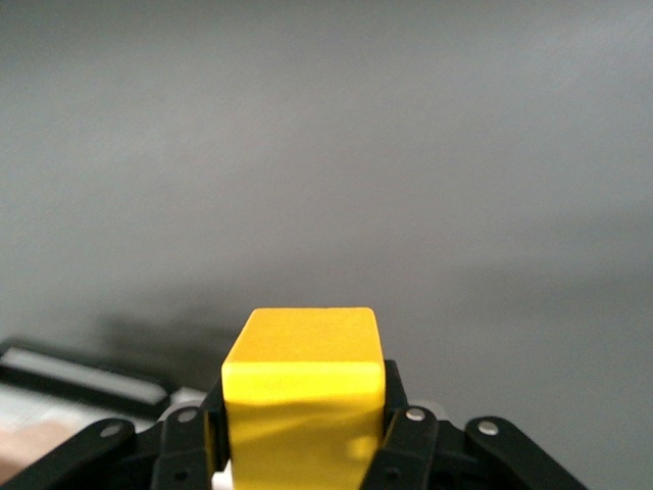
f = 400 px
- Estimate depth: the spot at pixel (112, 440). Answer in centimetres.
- 10.5 cm or so.
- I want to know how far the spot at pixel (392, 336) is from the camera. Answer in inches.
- The depth is 17.5 in.
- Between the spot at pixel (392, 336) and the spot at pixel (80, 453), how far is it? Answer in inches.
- It comes to 14.7 in.
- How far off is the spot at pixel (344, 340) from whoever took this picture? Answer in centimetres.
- About 14.5 cm from the camera.
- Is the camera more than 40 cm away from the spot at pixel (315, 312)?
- No
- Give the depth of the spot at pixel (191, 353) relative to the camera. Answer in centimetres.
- Estimated at 47.7 cm.
